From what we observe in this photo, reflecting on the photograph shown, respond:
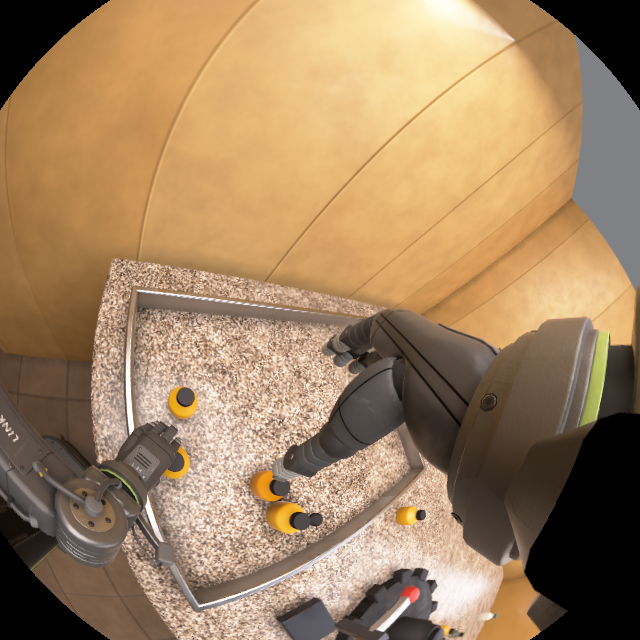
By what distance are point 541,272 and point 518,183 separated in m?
0.773

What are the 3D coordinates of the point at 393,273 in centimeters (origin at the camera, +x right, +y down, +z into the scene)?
(34.6, -21.9, 103.4)

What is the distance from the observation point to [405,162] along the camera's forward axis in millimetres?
508

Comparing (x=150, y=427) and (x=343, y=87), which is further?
(x=343, y=87)

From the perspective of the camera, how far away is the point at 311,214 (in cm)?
60.6

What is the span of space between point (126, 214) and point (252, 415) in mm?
572

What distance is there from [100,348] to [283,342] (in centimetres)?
47.1

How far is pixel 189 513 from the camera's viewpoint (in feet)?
0.864

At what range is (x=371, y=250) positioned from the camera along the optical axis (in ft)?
2.737

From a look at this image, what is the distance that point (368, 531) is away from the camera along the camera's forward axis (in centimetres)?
43.7

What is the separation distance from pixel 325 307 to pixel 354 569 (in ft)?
2.850

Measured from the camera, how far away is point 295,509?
339 millimetres

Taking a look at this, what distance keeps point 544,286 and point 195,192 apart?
6.144 feet

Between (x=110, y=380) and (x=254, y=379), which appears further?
(x=254, y=379)

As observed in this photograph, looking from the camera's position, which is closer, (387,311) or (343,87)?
(387,311)

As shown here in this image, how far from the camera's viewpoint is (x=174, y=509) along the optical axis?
0.251 m

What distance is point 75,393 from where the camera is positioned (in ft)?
2.161

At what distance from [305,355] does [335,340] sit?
514mm

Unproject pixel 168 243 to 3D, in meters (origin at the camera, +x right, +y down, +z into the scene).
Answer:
(-0.413, -0.208, 0.510)

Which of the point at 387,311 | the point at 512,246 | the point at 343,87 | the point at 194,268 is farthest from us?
the point at 512,246

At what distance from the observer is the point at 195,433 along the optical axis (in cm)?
36.6

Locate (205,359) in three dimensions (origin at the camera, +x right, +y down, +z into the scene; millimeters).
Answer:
(-255, 88, 465)

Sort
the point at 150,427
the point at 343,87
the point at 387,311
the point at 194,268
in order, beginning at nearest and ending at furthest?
1. the point at 387,311
2. the point at 150,427
3. the point at 343,87
4. the point at 194,268
